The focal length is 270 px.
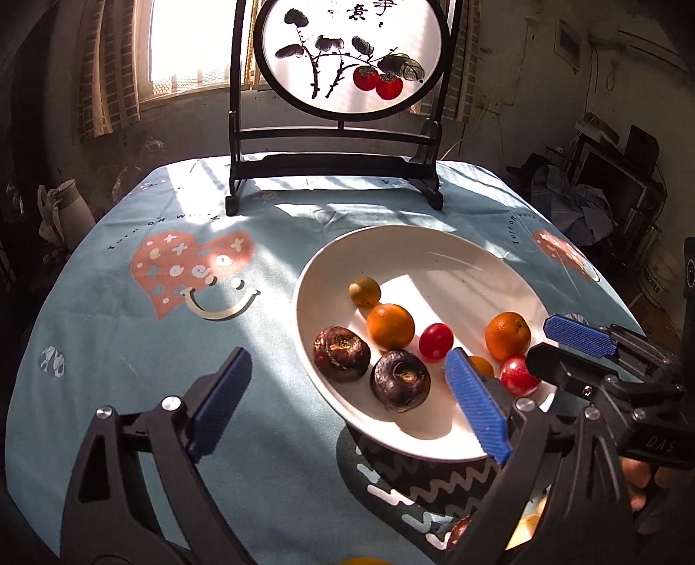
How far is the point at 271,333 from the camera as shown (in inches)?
8.71

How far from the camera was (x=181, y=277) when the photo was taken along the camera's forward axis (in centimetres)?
24.6

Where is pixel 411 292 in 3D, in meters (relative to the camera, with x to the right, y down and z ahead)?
(0.065, 0.017, 0.270)

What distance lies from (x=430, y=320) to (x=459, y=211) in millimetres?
274

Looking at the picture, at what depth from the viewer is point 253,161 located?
0.392 metres

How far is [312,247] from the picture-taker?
31.2cm

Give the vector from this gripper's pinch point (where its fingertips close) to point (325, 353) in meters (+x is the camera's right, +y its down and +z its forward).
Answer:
(-0.014, 0.017, 0.043)

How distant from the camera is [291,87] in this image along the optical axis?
1.117 feet

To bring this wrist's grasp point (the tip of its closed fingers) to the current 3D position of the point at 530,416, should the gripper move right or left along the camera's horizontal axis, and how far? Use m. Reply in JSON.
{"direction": "right", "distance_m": 0.057}

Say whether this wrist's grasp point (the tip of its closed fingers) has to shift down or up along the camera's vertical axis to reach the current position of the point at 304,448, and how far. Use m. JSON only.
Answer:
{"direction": "down", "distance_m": 0.082}

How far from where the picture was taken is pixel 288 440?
0.156 meters

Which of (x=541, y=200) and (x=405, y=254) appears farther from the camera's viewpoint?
(x=541, y=200)

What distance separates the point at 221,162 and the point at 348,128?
0.305 meters

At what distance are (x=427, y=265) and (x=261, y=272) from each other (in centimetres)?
18.8

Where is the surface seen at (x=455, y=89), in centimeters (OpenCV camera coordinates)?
(39.9, -69.3, 75.4)

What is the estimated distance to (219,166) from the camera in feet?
1.615

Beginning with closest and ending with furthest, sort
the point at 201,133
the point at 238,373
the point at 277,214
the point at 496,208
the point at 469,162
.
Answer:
the point at 238,373, the point at 277,214, the point at 496,208, the point at 201,133, the point at 469,162

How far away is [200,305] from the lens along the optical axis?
22.8 centimetres

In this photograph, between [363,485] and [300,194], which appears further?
[300,194]

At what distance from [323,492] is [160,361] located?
16.4 centimetres

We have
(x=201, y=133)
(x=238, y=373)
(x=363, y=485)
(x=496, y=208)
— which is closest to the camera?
(x=238, y=373)

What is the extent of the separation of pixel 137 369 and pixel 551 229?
688mm

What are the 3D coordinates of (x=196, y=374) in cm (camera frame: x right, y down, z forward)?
(-12.1, 7.8, 17.8)

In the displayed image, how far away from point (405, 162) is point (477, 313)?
1.035 feet

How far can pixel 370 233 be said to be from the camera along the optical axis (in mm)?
296

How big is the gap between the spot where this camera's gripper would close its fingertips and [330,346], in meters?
0.050
